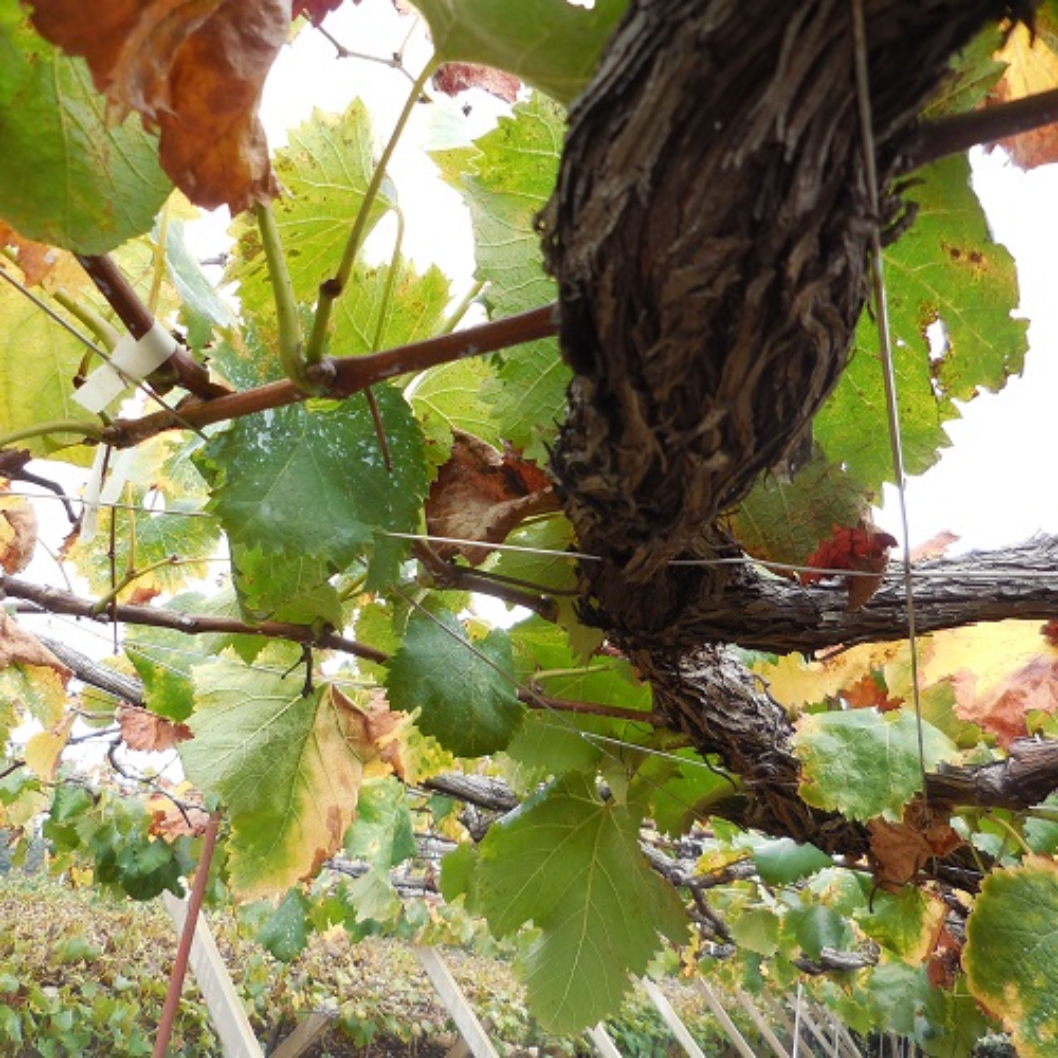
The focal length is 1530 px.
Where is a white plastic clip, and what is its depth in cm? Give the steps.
Location: (125, 367)
Edge pixels: (81, 405), (168, 333)
Size in pixels = sqrt((168 - 81)**2 + (405 - 333)**2) = 113 px
True size ~ 4.0 cm
Distance = focal length * true size / size in pixels = 1530 * 4.0 / 113 = 54.2 cm
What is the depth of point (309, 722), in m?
0.90
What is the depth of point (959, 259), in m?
0.56
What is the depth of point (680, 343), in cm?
44.3
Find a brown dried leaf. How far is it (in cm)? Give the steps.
Location: (483, 496)
Edge pixels: (430, 532), (534, 464)
Size in pixels = sqrt((534 - 430)**2 + (532 - 464)**2) = 124 px
True size ~ 5.7 cm
Distance = focal length * true size / size in pixels = 1530 * 5.7 / 124 = 70.3 cm
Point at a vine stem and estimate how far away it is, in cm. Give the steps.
Location: (345, 375)
Edge pixels: (104, 439), (553, 320)
Size in pixels = sqrt((553 - 104)**2 + (439 - 320)**2) = 465 px
True size ~ 15.9 cm
Distance = focal length * true size / size in pixels = 1530 * 15.9 / 465 = 52.3 cm
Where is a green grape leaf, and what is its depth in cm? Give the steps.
Location: (515, 261)
Edge pixels: (515, 108), (527, 455)
Size in pixels = sqrt((527 - 515)**2 + (455 - 108)**2) = 347 px
True size ~ 14.1 cm
Distance = focal length * true size / size in pixels = 1530 * 14.1 / 347 = 62.2 cm
